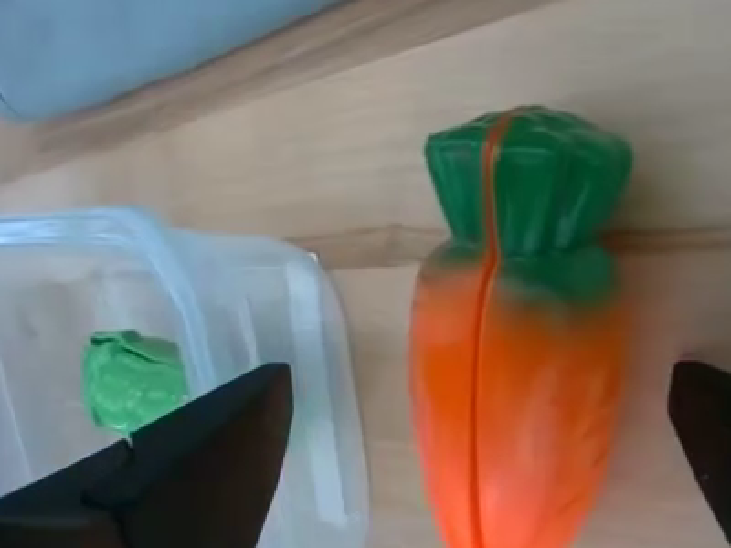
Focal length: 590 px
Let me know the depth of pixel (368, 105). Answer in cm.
12.1 cm

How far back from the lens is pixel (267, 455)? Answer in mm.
97 mm

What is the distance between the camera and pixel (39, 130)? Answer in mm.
220 mm

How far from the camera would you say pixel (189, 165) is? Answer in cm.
16.5 cm

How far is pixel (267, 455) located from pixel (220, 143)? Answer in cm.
8.8 cm

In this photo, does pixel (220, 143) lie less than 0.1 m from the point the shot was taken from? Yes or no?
No

